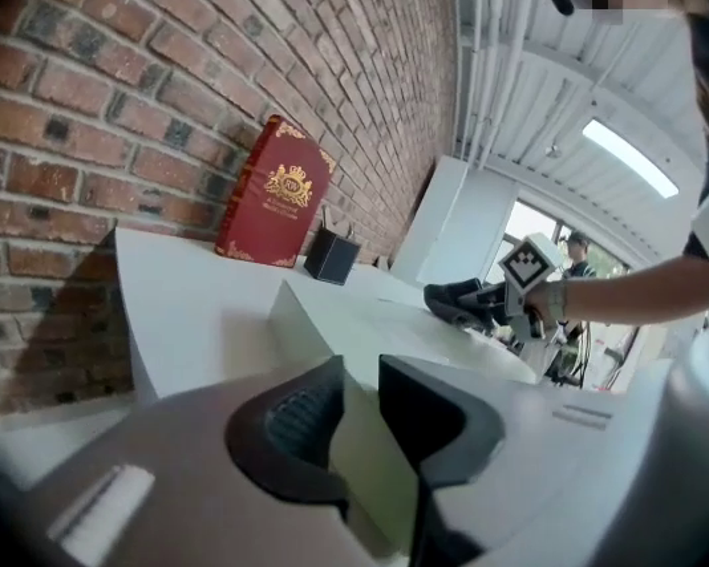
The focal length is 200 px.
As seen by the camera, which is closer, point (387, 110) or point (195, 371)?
point (195, 371)

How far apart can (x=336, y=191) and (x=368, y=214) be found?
35.6 cm

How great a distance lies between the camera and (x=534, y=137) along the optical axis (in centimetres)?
155.7

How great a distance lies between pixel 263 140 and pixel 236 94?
108mm

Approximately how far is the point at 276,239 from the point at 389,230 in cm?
116.6

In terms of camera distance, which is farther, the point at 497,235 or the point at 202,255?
the point at 497,235

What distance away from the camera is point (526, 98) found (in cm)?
111.5

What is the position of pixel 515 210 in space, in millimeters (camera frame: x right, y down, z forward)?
(2822, -1221, 2734)

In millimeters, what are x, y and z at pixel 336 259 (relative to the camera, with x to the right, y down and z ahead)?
(-44, -57, 479)

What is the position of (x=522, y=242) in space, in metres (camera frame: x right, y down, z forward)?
(0.247, -0.055, 0.235)

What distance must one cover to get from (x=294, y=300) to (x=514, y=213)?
4015 millimetres

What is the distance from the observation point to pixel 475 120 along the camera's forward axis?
1.48 meters

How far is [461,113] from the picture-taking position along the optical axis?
63.21 inches

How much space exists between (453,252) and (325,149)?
9.382 feet

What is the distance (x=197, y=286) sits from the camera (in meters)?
0.22

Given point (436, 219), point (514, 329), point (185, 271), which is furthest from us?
point (436, 219)

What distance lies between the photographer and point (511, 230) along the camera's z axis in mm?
2811

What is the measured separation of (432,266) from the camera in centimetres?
296.3

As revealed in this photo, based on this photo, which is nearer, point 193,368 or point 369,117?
point 193,368

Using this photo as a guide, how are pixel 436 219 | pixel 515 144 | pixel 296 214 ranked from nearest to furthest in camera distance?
pixel 296 214, pixel 436 219, pixel 515 144

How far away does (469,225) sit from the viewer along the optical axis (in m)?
2.74

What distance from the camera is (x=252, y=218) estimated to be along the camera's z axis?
13.43 inches

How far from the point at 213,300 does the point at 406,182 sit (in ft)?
4.50
